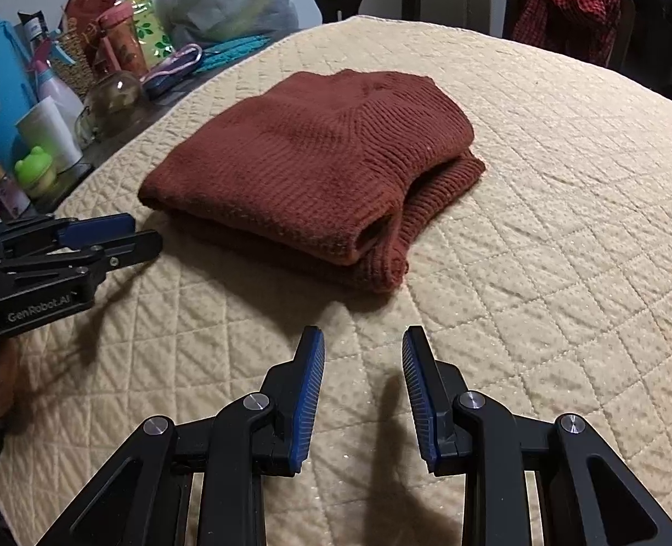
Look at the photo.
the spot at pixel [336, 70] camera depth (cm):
35
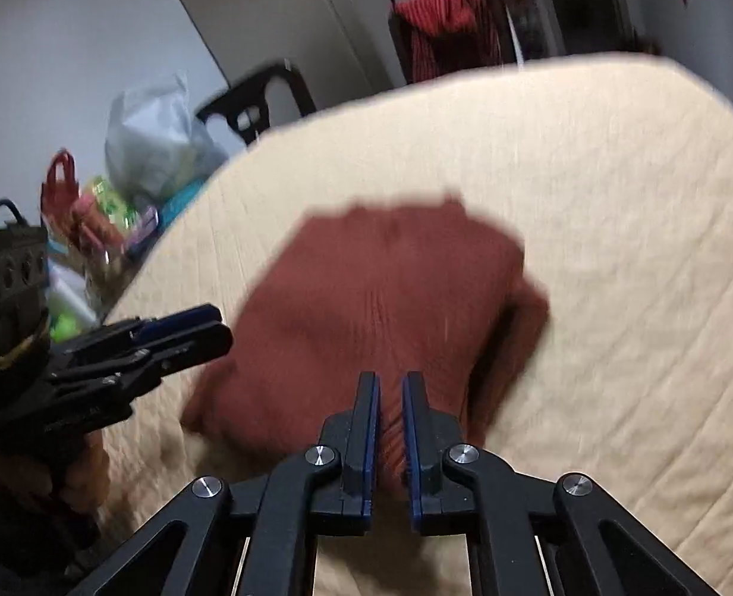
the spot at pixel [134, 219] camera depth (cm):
84
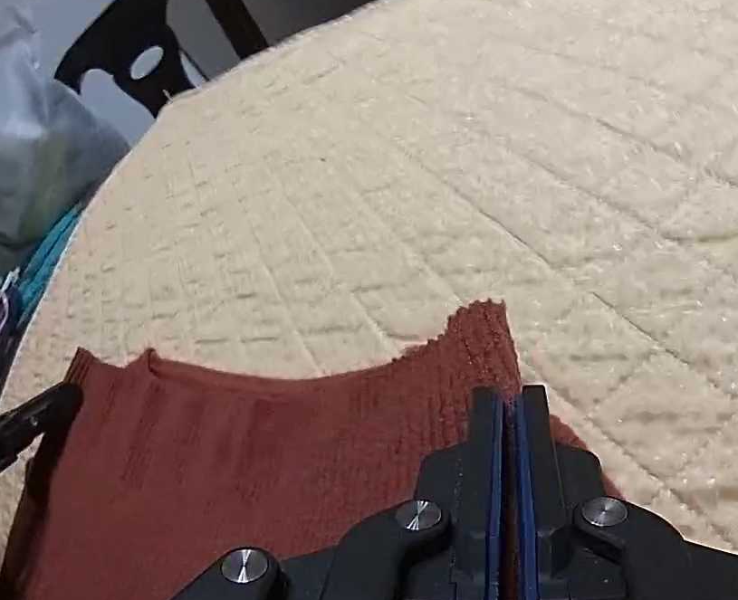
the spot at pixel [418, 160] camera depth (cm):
27
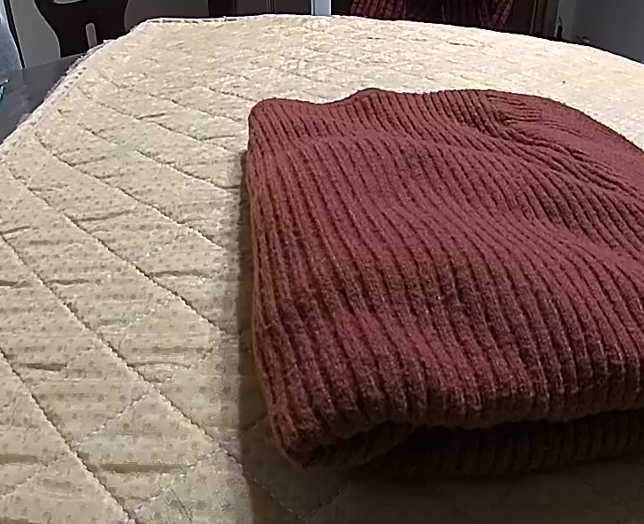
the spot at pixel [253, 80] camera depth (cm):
37
